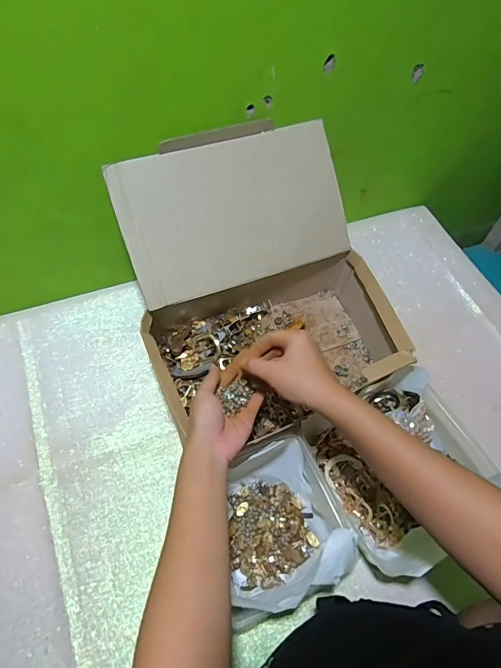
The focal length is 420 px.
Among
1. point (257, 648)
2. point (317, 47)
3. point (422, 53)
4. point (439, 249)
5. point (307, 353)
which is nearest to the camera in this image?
point (307, 353)

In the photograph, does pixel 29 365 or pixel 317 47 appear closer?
pixel 317 47

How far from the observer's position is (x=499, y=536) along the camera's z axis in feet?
1.065

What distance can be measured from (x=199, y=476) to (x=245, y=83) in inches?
18.24

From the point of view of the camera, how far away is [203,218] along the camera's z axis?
587 millimetres

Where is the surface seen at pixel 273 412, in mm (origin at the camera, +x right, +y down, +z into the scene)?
(29, 102, 550)

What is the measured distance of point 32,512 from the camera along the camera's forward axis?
1.729 ft

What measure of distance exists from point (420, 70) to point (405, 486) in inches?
22.41

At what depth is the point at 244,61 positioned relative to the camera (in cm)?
49.6

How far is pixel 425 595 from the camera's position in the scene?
0.493 m

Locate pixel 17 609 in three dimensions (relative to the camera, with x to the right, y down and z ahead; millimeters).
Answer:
(-261, 308, 473)

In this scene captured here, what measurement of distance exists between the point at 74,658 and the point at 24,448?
0.832 ft

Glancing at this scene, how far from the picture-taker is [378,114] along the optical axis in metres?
0.642

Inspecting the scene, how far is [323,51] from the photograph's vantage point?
1.735ft

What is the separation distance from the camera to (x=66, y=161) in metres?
0.516

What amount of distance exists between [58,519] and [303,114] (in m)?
0.620

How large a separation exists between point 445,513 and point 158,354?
355 millimetres

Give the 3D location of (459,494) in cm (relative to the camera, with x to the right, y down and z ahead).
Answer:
(17.2, 13.2, 34.8)

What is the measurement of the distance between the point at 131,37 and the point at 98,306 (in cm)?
38.9

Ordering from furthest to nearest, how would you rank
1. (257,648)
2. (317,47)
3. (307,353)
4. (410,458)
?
(317,47) → (257,648) → (307,353) → (410,458)

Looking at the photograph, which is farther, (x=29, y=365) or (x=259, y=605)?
(x=29, y=365)

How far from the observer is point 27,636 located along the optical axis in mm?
460

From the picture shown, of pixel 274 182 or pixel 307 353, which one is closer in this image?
pixel 307 353
